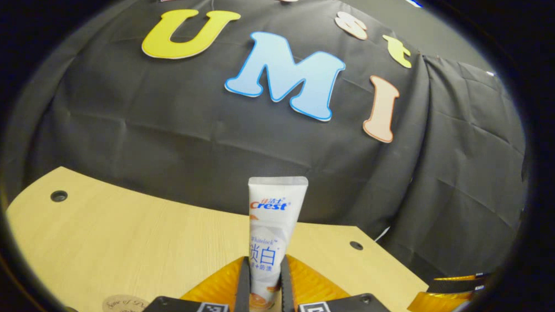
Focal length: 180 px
1. Please identify which of the spot at column 368, row 268 and the black cloth wall located at column 176, row 139 is nearest the camera.
1: the spot at column 368, row 268 2: the black cloth wall located at column 176, row 139
1
2. How much distance lies between the black cloth wall located at column 176, row 139 and the spot at column 255, row 86, point to point?
1: 18.8 in 2: 26.5 in 3: 13.3 in
3
3. camera to the spot at column 238, row 126 distance pls
1: 22.8 in 2: 57.5 in 3: 36.2 in
1
4. What is the depth value of the spot at column 381, row 81?
1: 26.5 in 2: 4.6 in 3: 14.8 in 4: 8.3 in
1
5. What depth would a depth sensor at the camera report for the spot at column 351, row 72?
1: 6.2 in 2: 12.5 in 3: 25.4 in 4: 3.1 in
3
6. Which is closer to the camera if you compare the spot at column 256, row 230 and the spot at column 255, row 86?
1: the spot at column 255, row 86 2: the spot at column 256, row 230
2
7. What's the depth of the spot at column 139, row 169 in this frame?
1: 10.4 in 2: 35.2 in 3: 19.1 in
3
